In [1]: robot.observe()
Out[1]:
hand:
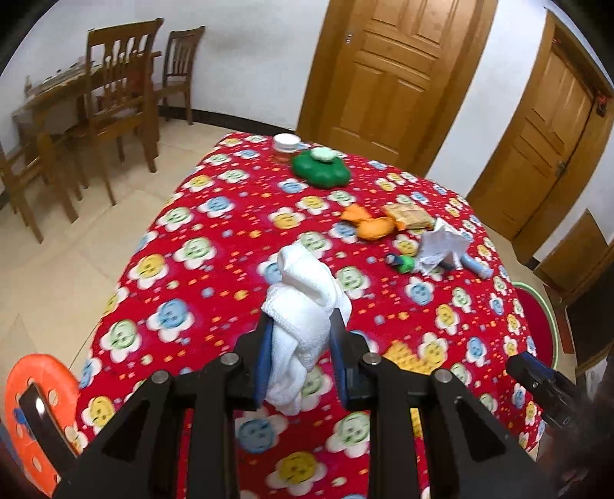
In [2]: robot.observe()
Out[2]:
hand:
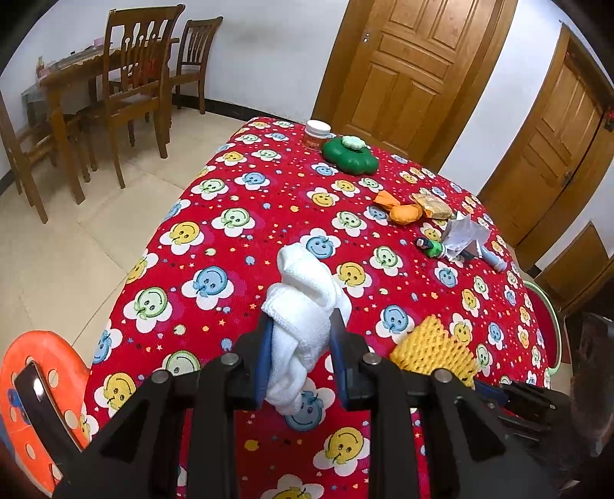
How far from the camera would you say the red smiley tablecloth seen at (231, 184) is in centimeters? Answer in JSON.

{"value_cm": 25.4}

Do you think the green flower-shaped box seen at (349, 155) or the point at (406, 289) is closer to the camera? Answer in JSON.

{"value": "point at (406, 289)"}

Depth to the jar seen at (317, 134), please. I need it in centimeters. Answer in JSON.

{"value_cm": 34.0}

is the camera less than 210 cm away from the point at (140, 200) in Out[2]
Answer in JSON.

{"value": true}

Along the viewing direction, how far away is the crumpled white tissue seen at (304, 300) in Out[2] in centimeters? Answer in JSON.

{"value_cm": 10.4}

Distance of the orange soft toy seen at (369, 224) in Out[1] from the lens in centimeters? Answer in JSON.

{"value_cm": 26.9}

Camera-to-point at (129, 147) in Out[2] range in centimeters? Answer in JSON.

{"value_cm": 118.5}

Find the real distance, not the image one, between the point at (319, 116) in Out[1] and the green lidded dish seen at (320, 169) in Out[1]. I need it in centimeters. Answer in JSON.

{"value_cm": 153.4}

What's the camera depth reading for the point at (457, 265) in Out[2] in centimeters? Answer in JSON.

{"value_cm": 26.2}

